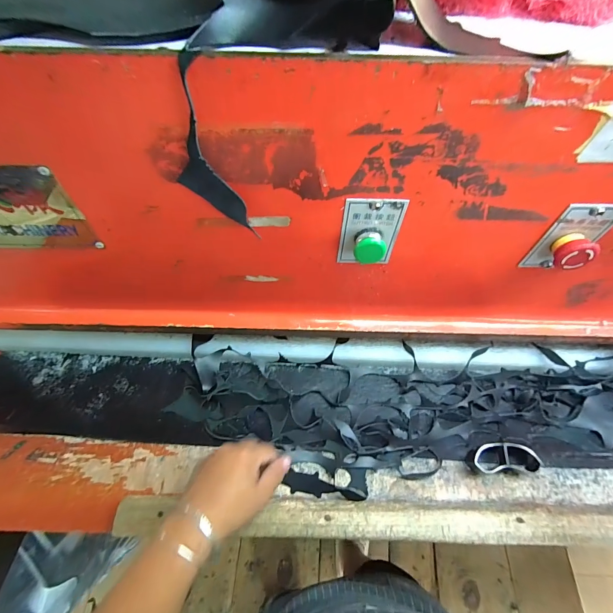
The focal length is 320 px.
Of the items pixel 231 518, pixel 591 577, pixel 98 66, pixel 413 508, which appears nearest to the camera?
pixel 98 66

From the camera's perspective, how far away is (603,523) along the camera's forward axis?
0.376 meters

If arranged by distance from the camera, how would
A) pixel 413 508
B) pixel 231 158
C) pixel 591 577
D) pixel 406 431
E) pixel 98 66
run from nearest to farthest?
pixel 98 66, pixel 231 158, pixel 413 508, pixel 406 431, pixel 591 577

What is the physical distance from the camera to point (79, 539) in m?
0.631

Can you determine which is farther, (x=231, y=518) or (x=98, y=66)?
(x=231, y=518)

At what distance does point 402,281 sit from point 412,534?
0.297 m

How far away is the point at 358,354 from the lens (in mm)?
515

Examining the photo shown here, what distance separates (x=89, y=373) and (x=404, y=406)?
509 mm

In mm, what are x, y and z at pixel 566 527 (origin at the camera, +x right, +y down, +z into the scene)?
(303, 258, 369)

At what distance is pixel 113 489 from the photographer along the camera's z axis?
408 millimetres

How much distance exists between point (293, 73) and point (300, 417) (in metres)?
0.415

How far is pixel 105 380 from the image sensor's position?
0.506 meters

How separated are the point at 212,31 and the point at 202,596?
136.2cm

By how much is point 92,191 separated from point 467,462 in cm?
55.5

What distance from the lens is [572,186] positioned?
0.961 feet

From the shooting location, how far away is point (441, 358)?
1.674 ft

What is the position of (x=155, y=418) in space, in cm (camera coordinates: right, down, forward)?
(-22.7, 16.8, 46.9)

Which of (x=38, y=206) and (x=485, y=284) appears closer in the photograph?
(x=38, y=206)

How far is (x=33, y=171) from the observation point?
280mm

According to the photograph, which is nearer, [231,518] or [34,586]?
[231,518]

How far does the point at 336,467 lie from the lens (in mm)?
429

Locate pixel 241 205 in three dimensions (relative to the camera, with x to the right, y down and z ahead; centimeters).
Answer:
(-6.1, -9.4, 29.6)

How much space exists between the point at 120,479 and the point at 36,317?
271mm
